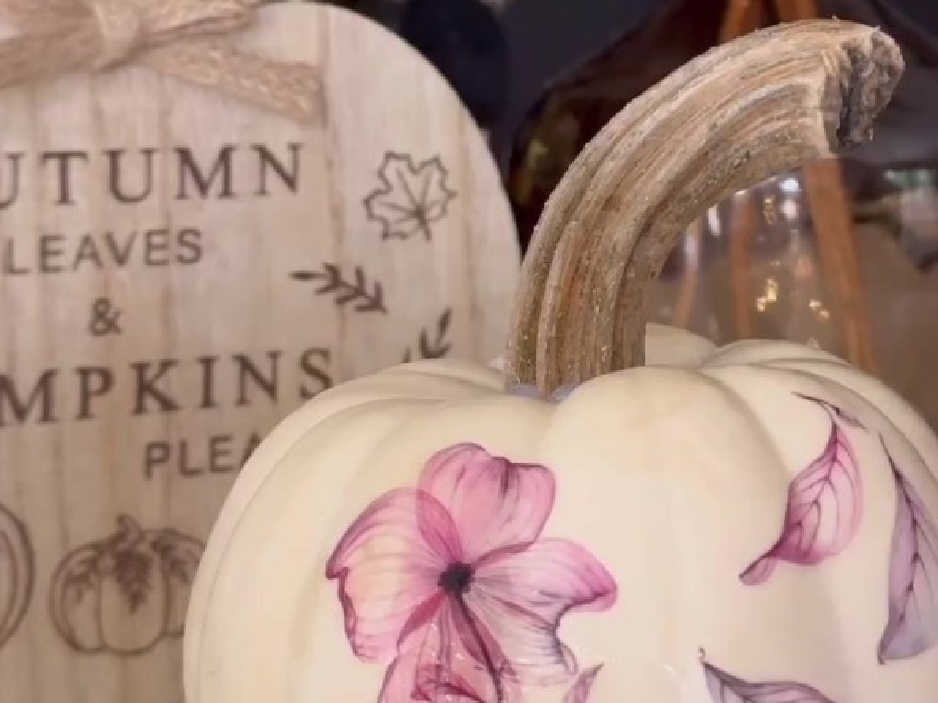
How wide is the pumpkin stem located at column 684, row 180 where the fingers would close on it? Edge to edge, the pumpkin stem located at column 684, row 180 spans 1.5 centimetres.
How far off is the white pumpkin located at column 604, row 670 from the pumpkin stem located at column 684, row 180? A string stretched from the pumpkin stem located at column 684, row 180 to the white pumpkin located at column 604, row 670 would measure 6.6 centimetres.
